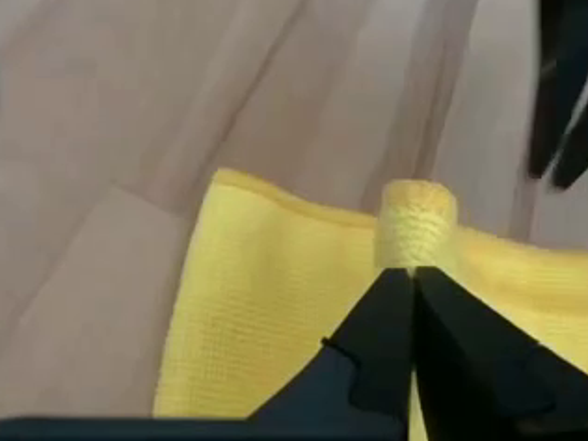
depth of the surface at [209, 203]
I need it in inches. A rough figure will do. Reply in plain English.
The camera sees the surface at [209, 203] at a depth of 7 inches.
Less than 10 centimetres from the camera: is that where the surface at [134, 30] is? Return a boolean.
false
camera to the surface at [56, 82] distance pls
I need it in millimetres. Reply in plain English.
Measured from the camera, the surface at [56, 82] is 179 millimetres away.
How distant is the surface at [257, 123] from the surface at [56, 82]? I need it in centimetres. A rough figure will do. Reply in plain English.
The distance of the surface at [56, 82] from the surface at [257, 123] is about 6 centimetres.
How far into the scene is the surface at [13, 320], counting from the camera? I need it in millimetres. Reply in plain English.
Relative to the camera, the surface at [13, 320] sits at a depth of 152 millimetres.
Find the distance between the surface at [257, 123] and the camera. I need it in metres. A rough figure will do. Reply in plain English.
The surface at [257, 123] is at a depth of 0.20 metres.
